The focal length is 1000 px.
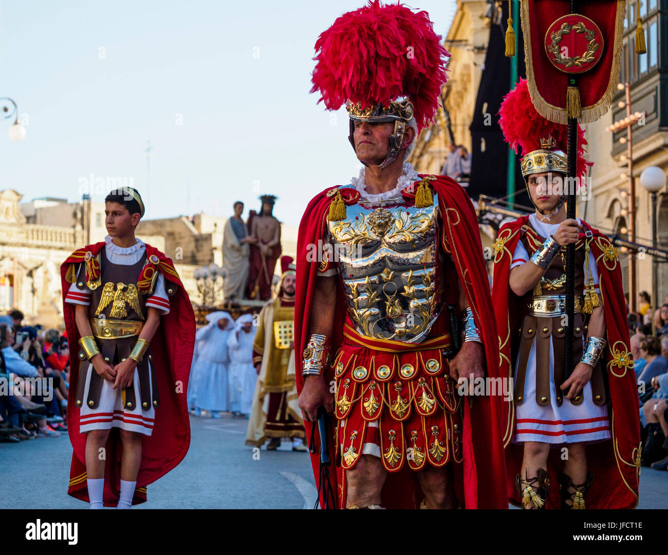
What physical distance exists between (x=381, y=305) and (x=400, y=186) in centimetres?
55

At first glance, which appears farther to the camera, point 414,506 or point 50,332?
point 50,332

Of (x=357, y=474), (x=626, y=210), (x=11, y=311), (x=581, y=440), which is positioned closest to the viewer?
(x=357, y=474)

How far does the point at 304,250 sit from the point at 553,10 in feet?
7.90

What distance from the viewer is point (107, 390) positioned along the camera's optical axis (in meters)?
6.13

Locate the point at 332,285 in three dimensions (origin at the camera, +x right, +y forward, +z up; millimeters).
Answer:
(-6, 4676, -36)

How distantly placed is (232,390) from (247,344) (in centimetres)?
99

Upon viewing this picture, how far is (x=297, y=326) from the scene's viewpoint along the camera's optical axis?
4613mm

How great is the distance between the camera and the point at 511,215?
66.9 ft

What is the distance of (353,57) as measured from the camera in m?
4.32

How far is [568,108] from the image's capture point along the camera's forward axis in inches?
223

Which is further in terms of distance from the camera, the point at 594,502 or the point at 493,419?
the point at 594,502

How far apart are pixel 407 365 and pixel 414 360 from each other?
0.13ft

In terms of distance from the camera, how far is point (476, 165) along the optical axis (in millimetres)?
23125

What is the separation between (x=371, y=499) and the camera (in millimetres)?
4270

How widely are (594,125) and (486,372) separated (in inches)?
1029

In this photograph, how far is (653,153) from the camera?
23.6 metres

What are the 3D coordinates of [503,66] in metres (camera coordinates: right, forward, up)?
(3.67, 21.56, 4.56)

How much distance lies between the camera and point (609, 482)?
5.82 m

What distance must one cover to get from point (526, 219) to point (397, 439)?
7.22 feet

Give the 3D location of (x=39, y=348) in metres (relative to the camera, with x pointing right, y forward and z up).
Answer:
(-4.28, 14.47, -1.04)

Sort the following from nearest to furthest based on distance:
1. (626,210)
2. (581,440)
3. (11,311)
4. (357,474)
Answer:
(357,474)
(581,440)
(11,311)
(626,210)

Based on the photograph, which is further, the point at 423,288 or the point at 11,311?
the point at 11,311
